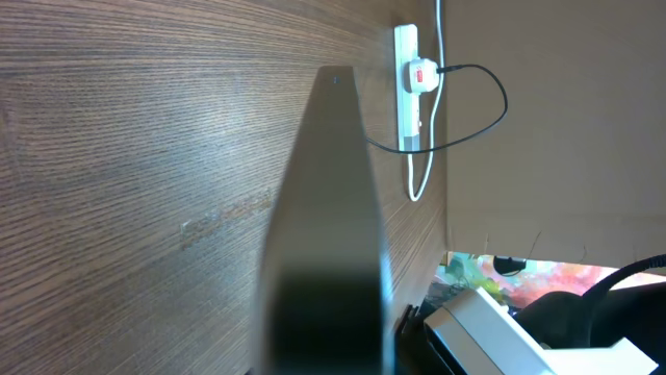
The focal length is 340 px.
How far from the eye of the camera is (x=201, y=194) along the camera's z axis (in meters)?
0.22

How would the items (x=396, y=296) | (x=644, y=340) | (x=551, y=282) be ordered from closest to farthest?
(x=644, y=340), (x=396, y=296), (x=551, y=282)

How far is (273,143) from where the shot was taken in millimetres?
279

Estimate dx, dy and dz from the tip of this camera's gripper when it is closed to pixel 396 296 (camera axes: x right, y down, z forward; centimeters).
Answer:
(11.2, 15.4, 49.4)

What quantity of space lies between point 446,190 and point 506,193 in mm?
145

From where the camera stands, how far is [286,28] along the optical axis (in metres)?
0.29

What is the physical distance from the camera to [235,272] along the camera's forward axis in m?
0.25

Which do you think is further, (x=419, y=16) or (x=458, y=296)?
(x=419, y=16)

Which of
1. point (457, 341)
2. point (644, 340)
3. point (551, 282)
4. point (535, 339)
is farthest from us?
point (551, 282)

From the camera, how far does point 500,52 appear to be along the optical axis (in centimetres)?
76.6

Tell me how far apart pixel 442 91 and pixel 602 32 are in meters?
0.32

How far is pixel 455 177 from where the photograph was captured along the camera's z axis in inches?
35.30

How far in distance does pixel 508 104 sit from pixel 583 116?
0.502 feet

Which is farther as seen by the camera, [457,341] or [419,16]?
[419,16]

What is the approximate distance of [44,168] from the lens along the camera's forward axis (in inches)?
5.77

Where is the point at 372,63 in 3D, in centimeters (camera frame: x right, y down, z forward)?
(5.1, -16.6, 44.5)

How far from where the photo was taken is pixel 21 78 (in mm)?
139

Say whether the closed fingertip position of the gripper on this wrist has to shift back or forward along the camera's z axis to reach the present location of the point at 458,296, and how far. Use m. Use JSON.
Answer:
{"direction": "forward", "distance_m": 0.035}

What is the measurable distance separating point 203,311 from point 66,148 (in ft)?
0.42

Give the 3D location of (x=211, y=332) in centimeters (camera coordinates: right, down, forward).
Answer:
(-8.4, 10.0, 23.2)

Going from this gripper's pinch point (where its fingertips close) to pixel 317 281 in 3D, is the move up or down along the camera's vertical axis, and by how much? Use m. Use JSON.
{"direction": "up", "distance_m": 0.021}

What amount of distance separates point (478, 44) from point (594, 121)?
30.4cm

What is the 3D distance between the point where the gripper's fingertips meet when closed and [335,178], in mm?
50

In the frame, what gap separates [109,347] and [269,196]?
144 millimetres

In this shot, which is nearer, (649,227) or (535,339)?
(535,339)

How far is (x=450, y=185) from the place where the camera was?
910mm

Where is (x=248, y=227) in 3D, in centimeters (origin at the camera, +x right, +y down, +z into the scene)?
(-6.5, 3.0, 25.9)
